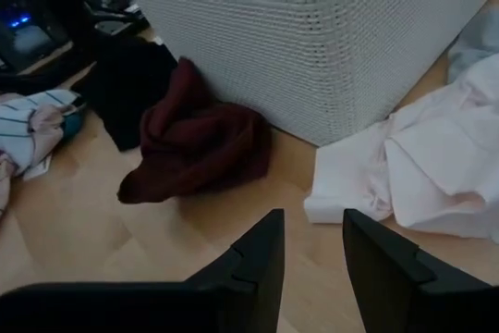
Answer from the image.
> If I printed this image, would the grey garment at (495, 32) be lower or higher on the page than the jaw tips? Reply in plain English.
In the image, the grey garment at (495, 32) appears higher than the jaw tips.
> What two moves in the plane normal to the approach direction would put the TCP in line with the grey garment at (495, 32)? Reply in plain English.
The move is 207 millimetres right and 79 millimetres up.
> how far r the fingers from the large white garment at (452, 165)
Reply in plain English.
Around 149 millimetres, I'd say.
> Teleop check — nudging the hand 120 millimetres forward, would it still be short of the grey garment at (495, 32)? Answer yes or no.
Yes.
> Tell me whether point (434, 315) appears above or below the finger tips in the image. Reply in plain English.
Point (434, 315) appears below the finger tips in the image.
